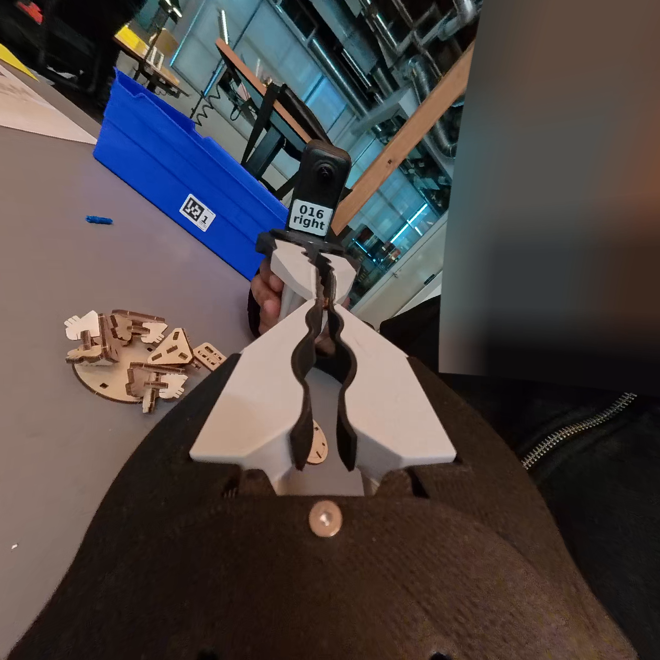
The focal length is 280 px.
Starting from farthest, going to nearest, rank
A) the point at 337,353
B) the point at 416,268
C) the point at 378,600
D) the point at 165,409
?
the point at 416,268
the point at 165,409
the point at 337,353
the point at 378,600

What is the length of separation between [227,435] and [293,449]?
0.66 inches

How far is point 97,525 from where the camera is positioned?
0.053m

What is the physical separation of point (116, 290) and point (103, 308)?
0.027m

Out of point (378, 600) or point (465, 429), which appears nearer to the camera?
point (378, 600)

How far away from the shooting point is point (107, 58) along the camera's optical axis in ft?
5.861

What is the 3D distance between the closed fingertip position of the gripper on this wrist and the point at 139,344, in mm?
136

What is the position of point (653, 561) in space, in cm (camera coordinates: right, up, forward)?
(16.6, -11.8, 14.2)

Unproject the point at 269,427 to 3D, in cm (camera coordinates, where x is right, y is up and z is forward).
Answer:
(-1.5, -2.5, 7.1)

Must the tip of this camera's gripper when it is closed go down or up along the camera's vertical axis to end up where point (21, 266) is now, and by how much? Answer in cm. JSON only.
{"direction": "up", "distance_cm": 2.5}

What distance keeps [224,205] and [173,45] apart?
422.6 centimetres

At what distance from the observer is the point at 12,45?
135.1cm

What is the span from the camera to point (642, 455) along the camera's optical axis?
0.551 ft

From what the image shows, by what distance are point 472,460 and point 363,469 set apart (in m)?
0.028

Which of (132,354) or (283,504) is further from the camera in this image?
(132,354)

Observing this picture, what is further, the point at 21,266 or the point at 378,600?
the point at 21,266

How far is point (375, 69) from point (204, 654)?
574.8 cm

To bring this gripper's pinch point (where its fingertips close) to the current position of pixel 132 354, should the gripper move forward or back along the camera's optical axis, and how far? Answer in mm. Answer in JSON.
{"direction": "forward", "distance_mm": 26}

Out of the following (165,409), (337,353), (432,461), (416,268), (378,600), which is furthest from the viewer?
(416,268)

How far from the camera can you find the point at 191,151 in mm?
338

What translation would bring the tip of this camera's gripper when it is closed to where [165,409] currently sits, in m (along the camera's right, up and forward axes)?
(-0.101, -0.064, 0.018)

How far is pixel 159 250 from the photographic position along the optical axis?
30.1 centimetres

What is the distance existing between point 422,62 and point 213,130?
3462 mm

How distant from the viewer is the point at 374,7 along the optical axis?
3.215 metres

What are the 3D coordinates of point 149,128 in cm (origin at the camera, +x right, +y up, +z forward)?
(-21.5, 24.0, 33.0)

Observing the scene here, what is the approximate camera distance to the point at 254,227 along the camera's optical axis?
379 mm

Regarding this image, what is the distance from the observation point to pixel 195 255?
0.353 metres
